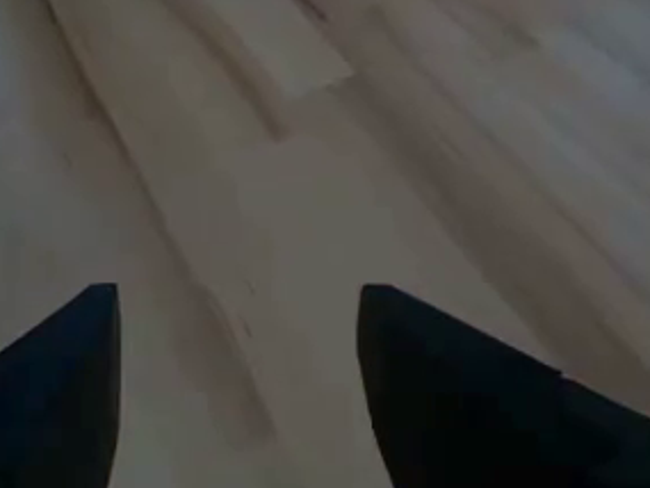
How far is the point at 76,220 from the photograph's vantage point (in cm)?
35.3

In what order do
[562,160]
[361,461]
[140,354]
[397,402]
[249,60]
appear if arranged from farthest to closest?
[249,60], [562,160], [140,354], [361,461], [397,402]

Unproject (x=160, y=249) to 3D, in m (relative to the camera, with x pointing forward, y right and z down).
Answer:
(0.343, -0.077, 0.003)

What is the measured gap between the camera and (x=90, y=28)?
447 mm

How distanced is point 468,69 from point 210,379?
22.6 centimetres

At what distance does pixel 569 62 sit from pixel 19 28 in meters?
0.329

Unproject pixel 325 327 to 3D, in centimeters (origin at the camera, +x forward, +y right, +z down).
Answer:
(31.9, -0.1, 3.4)

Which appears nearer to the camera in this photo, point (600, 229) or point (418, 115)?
point (600, 229)

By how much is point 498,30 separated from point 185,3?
0.622ft

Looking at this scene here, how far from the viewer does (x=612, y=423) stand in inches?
2.87

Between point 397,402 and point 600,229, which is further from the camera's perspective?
point 600,229

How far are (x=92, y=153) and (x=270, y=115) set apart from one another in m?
0.098

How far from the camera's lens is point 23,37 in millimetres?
444

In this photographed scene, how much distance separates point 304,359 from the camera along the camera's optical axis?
12.20 inches

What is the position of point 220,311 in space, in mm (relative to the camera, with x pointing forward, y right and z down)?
(323, -46, 29)

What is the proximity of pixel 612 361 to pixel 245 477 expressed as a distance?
0.147 m

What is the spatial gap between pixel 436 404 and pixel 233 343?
23.4cm

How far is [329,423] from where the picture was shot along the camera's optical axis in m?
0.294

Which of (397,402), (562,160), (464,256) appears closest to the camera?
(397,402)

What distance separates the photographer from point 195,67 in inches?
16.62

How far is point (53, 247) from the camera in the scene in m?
0.342

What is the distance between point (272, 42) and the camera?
43.6cm

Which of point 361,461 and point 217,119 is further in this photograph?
point 217,119
